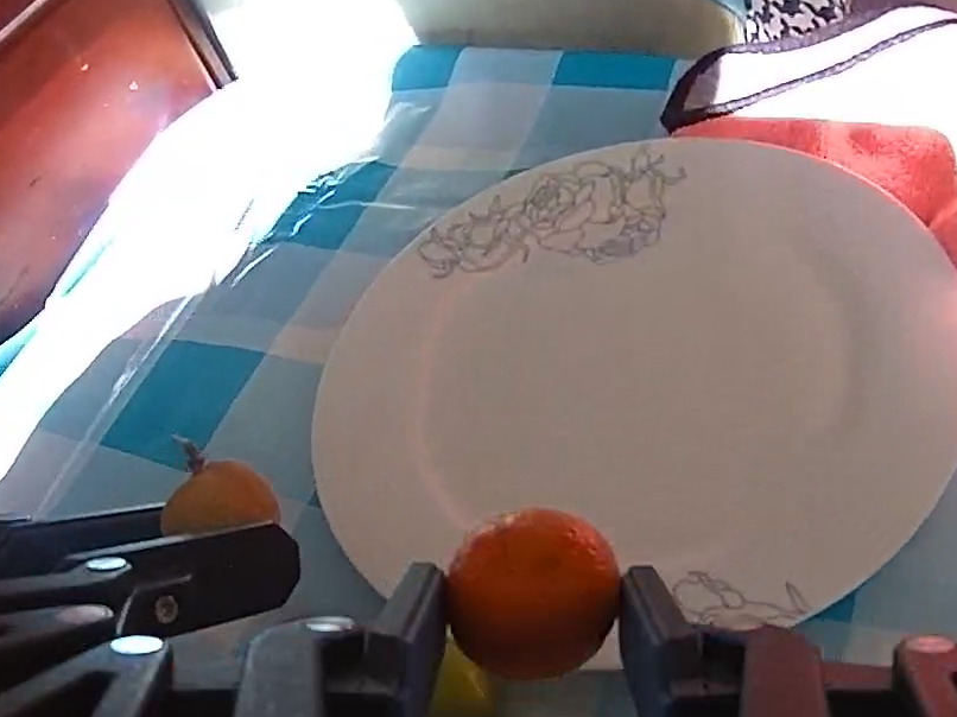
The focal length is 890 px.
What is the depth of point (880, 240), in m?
0.270
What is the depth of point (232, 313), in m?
0.360
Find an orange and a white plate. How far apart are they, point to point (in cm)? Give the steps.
Orange: pixel (536, 578), depth ≈ 13.8 cm
White plate: pixel (720, 354), depth ≈ 27.0 cm
Gap across the image ≈ 7.1 cm
Depth gap = 27.0 − 13.8 = 13.2 cm
Distance = √(gap across the image² + depth gap²) = √(7.1² + 13.2²) = 15.0 cm
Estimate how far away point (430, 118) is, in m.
0.419
